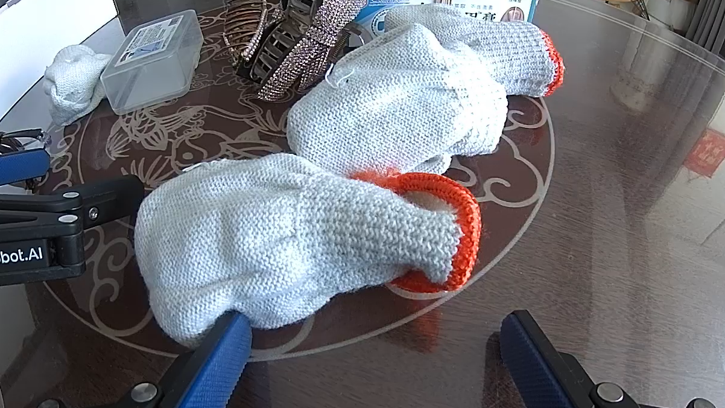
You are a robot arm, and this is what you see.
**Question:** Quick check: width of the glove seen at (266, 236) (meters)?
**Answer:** 0.05 m.

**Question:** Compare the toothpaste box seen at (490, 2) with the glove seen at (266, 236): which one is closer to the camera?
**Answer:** The glove.

